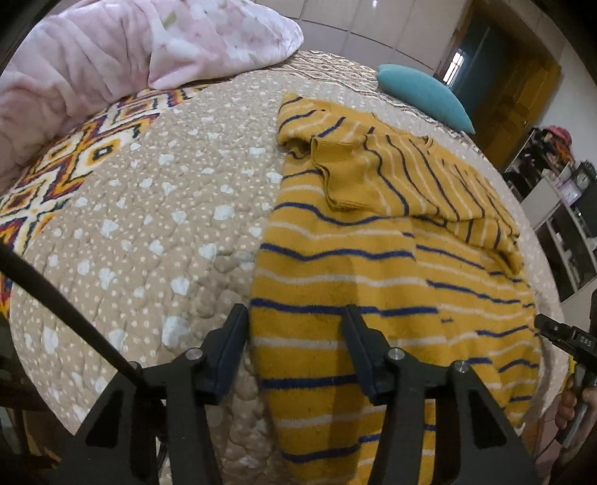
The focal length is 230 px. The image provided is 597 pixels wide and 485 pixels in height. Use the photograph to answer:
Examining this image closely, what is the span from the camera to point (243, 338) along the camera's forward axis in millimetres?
98

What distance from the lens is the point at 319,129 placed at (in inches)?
8.86

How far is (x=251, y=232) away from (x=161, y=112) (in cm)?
26.7

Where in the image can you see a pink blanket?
(130, 48)

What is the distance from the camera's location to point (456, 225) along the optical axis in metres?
0.21

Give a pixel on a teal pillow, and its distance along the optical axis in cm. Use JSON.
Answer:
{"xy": [421, 93], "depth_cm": 56.7}

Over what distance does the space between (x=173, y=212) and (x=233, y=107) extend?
219 millimetres

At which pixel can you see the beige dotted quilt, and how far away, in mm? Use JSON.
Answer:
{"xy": [156, 209], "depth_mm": 152}

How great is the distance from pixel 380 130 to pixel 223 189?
0.696 ft

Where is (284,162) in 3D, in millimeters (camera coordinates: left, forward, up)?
(10, 217, 87)

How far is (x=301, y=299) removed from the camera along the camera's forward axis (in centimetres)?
12.5

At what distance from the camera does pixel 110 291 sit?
0.10 meters

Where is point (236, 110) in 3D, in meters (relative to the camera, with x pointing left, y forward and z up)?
(0.083, 0.272, 0.195)

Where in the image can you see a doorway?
(522,93)

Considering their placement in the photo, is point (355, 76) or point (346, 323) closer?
point (346, 323)

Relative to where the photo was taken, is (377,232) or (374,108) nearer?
(377,232)

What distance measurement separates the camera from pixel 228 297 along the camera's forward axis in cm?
12.5

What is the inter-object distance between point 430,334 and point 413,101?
819 mm

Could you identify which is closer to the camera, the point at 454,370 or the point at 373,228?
the point at 454,370

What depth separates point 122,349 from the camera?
3.47 inches

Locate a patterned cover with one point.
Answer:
(74,149)

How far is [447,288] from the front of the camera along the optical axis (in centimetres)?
16.4
